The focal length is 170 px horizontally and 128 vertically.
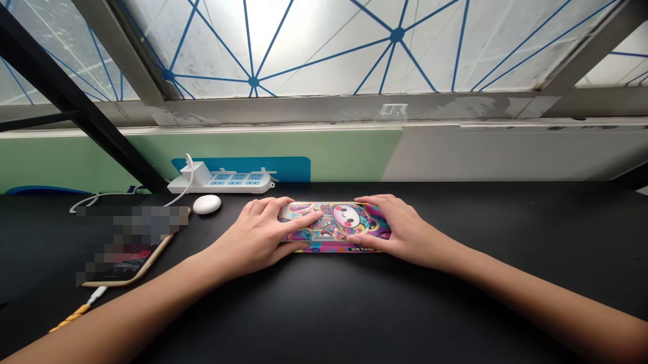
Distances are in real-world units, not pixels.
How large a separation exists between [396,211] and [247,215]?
0.211m

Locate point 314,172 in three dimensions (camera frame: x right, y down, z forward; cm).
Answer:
(-2.5, -3.3, 43.1)

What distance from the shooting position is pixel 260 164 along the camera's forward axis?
0.402m

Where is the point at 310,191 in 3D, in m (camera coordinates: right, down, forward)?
(-0.040, 0.035, 0.474)

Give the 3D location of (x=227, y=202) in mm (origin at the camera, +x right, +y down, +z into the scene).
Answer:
(-215, 62, 345)

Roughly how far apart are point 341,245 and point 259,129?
340mm

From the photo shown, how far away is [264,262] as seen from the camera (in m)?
0.203

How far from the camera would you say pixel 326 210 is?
28.1 cm

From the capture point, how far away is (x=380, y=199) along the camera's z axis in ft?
0.895

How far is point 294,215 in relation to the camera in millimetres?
266

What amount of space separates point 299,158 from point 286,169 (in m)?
0.051

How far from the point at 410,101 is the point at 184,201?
1.946 ft

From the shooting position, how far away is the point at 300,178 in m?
0.442

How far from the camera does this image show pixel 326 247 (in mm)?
267

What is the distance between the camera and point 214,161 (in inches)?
14.94

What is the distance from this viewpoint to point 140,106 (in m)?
0.359

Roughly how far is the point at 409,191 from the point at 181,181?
567mm

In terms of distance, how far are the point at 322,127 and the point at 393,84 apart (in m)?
0.182
